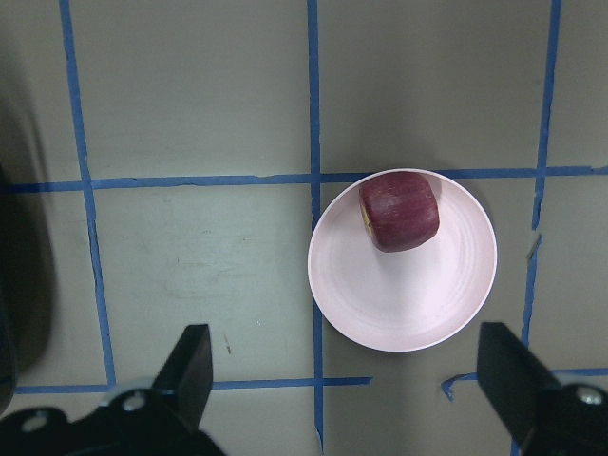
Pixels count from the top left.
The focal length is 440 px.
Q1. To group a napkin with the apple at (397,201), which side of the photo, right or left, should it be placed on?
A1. right

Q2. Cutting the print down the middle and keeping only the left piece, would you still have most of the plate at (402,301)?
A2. no

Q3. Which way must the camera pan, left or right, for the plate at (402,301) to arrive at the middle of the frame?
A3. right

